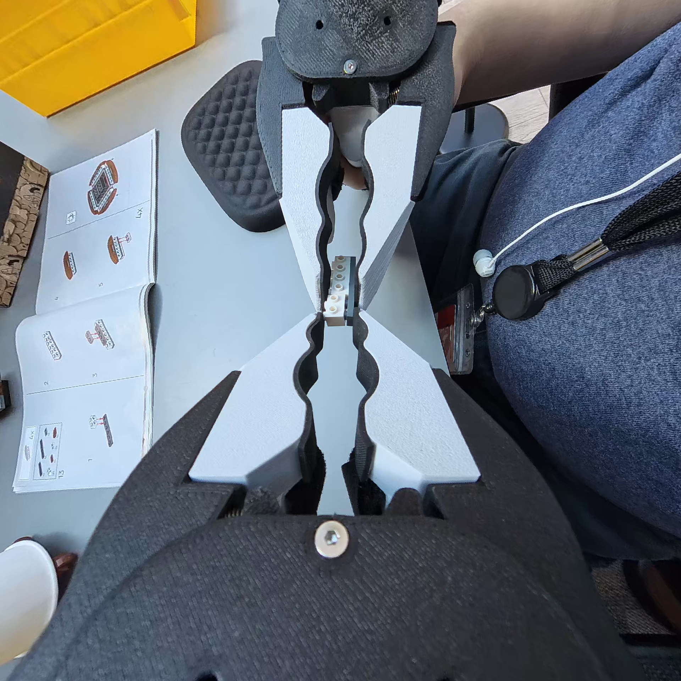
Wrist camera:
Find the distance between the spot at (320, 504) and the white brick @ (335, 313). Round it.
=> around 6 inches
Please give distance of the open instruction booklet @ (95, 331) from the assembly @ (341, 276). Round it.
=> around 11 inches
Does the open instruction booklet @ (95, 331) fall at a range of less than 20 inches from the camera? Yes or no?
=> yes
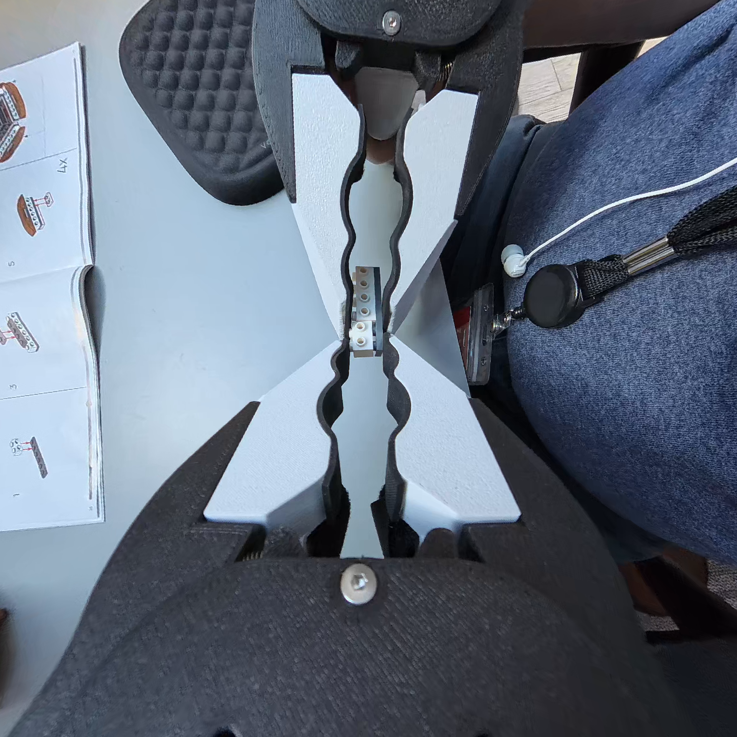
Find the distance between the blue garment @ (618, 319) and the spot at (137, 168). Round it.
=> around 13 inches
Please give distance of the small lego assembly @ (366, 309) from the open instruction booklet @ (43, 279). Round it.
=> around 10 inches
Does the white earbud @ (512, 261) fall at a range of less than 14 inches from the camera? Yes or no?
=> yes
